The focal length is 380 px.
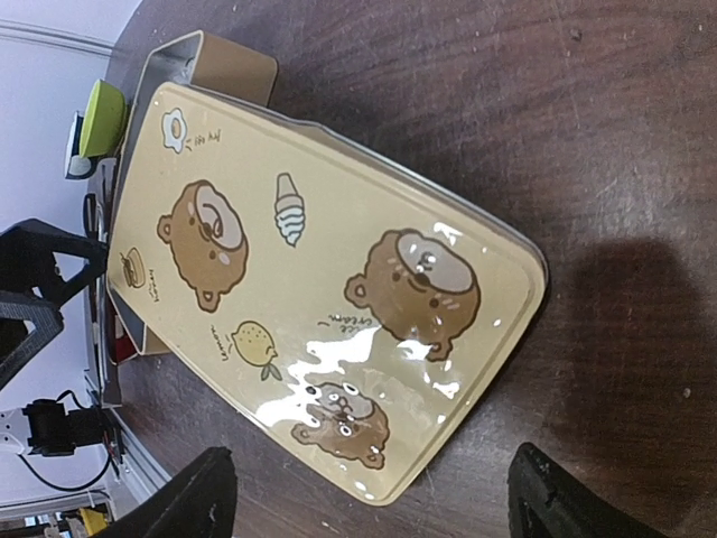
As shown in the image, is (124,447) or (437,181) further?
(124,447)

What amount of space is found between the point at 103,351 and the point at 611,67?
0.456 m

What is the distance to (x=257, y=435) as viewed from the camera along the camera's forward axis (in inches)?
8.02

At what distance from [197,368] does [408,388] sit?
0.099 metres

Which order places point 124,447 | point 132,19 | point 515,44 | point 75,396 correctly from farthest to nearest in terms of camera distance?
point 75,396, point 132,19, point 124,447, point 515,44

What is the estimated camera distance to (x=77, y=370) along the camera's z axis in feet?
2.066

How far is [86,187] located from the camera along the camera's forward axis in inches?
24.95

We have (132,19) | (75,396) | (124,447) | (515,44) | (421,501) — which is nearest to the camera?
(515,44)

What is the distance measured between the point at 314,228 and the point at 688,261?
11.6 cm

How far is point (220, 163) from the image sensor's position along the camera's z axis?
13.8 cm

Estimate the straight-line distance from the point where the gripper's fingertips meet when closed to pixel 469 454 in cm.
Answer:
4.8

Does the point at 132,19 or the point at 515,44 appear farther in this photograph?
the point at 132,19

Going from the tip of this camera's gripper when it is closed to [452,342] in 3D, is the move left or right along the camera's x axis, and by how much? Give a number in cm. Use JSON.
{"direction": "right", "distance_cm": 2.4}

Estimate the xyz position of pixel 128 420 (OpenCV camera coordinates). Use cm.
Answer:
(-31.1, 20.3, 40.7)

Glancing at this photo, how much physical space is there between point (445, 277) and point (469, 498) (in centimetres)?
8.5

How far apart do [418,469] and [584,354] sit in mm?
68

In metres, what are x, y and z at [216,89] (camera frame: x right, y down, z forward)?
(-0.076, -0.092, 0.172)

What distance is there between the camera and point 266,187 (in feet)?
0.427

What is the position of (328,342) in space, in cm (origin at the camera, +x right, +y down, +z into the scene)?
(-1.2, 2.6, 12.8)

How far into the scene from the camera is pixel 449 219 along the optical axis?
0.342 ft

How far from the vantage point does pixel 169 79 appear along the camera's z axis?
0.239m

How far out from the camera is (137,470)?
0.401 metres

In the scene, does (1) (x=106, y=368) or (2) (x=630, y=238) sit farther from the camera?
(1) (x=106, y=368)

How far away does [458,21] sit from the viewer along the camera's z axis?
0.403 ft

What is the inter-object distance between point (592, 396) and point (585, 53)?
10.7cm

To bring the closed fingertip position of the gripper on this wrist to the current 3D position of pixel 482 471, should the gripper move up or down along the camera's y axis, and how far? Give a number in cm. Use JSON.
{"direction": "down", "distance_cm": 1.8}

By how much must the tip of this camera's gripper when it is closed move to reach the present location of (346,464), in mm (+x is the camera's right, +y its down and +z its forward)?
(-8, 21, 40)
